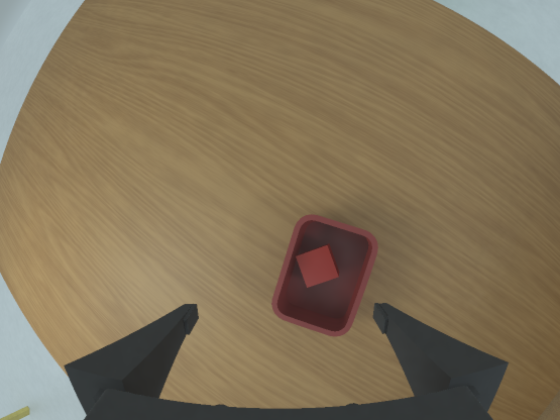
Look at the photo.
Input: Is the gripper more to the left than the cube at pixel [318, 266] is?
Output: Yes.
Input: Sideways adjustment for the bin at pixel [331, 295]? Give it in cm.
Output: 5.8 centimeters to the right.
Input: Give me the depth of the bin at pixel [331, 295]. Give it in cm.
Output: 36.2 centimeters.
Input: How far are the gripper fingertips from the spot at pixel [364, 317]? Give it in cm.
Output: 24.1 centimeters.
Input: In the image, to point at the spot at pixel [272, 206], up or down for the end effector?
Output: Up.
